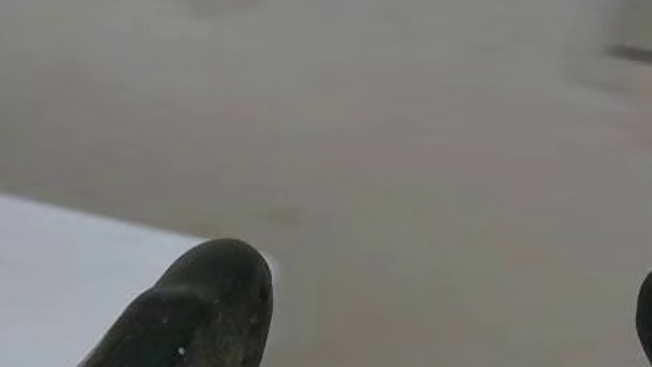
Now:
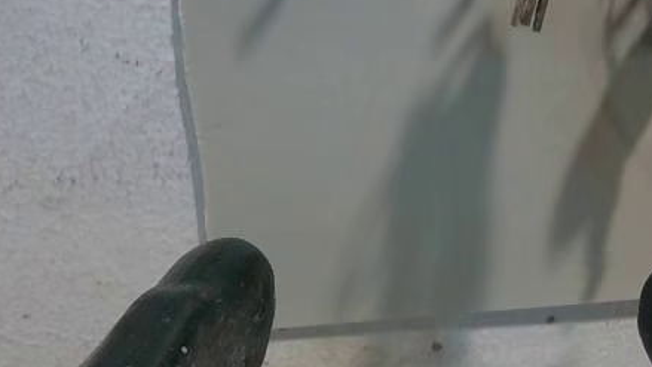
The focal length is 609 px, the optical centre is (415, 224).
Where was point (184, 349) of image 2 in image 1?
on the gripper
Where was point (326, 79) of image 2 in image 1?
out of view
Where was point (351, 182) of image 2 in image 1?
out of view
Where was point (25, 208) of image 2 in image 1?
out of view
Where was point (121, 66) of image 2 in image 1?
out of view
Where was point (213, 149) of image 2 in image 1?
out of view
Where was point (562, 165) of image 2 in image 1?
out of view
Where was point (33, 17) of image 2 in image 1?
out of view
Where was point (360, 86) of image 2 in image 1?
out of view
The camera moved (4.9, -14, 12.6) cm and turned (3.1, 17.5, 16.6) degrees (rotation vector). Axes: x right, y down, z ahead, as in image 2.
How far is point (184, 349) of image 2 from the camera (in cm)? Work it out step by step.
Same point in image 1: it moves with the camera, so can't triangulate
Depth by eye ~ 6.8 cm
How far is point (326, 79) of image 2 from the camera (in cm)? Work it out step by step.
Same point in image 1: out of view, so can't triangulate
Depth by eye ~ 20.9 cm
